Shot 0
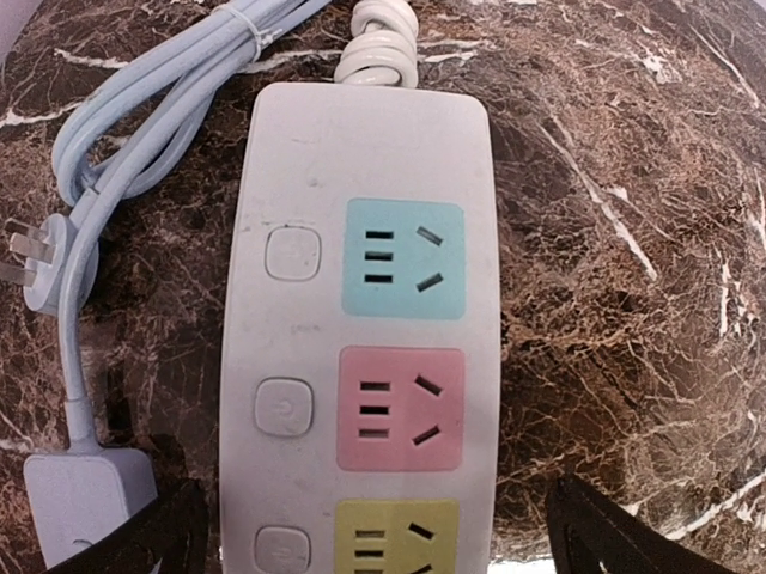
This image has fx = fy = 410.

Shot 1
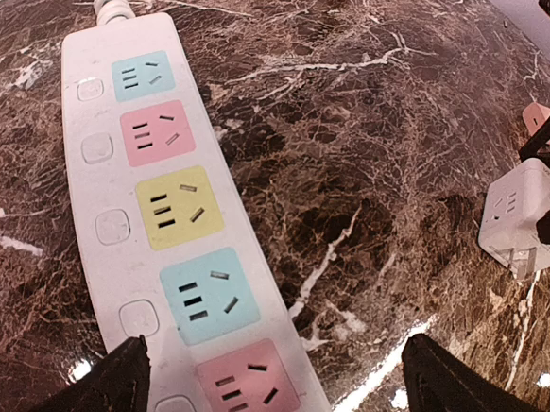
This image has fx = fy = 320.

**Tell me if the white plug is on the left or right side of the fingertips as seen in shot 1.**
Right.

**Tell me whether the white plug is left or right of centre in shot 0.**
Left.

